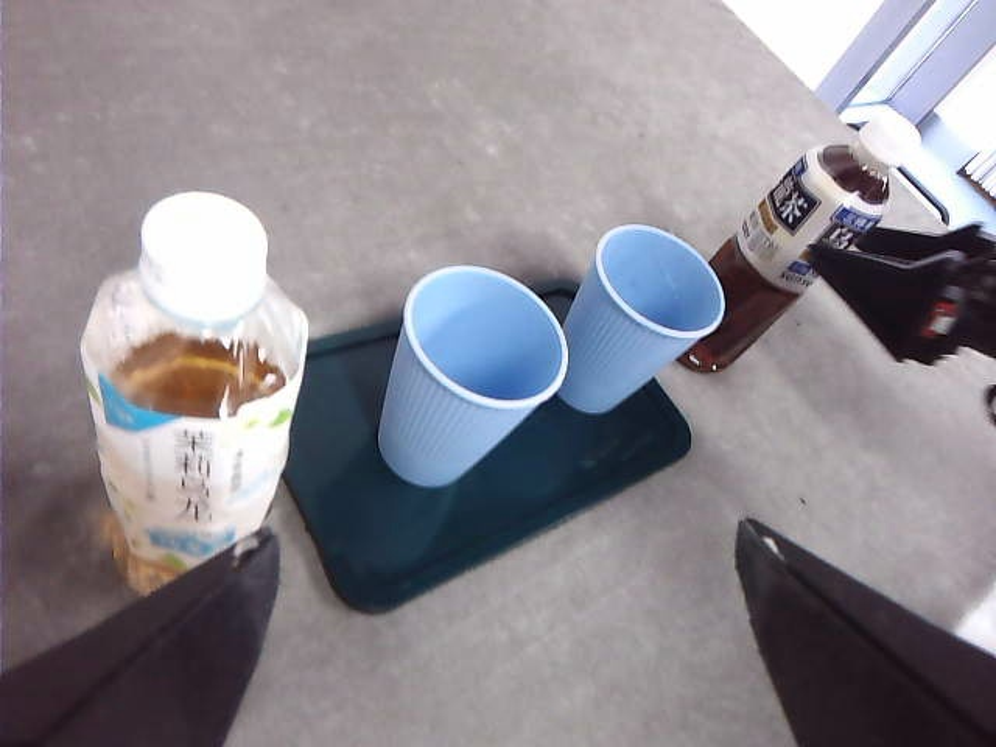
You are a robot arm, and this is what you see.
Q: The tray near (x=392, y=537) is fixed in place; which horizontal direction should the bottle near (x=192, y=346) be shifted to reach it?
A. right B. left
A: A
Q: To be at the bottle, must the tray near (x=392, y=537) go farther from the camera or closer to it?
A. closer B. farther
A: A
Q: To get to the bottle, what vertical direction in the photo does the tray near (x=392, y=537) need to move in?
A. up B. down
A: A
